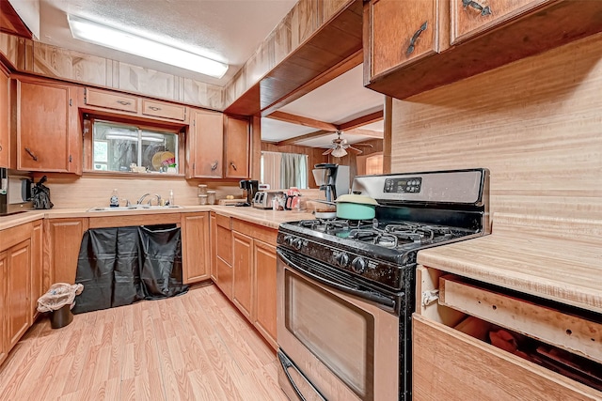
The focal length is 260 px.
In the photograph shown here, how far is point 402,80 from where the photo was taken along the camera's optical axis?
1.31 m

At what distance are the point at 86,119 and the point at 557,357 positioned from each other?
3753 mm

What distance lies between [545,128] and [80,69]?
3.50 meters

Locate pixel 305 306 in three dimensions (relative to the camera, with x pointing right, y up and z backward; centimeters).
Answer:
(2, -50, -120)

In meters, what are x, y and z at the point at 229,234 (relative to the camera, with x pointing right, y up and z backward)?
(-0.63, -0.30, -2.29)

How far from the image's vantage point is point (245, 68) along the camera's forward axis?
2.62 m

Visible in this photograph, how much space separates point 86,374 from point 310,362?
1372mm

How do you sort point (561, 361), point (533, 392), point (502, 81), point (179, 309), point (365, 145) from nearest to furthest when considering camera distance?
point (533, 392) → point (561, 361) → point (502, 81) → point (179, 309) → point (365, 145)

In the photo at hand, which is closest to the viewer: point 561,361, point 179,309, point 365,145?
point 561,361

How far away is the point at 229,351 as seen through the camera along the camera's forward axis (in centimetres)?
171

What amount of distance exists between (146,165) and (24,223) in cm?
142

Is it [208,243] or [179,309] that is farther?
[208,243]

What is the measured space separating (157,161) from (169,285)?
1.50m

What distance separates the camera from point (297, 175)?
7.29m

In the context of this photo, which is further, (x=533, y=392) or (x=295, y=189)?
(x=295, y=189)

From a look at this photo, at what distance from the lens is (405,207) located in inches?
54.9

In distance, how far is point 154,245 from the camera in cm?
249

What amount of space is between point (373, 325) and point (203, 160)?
2.79 meters

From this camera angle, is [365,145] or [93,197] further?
[365,145]

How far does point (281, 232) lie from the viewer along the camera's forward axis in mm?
1371

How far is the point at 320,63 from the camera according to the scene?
6.31ft

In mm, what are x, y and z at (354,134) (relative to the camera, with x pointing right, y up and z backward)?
(1112, 1378, -5383)

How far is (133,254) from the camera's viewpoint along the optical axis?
238 centimetres
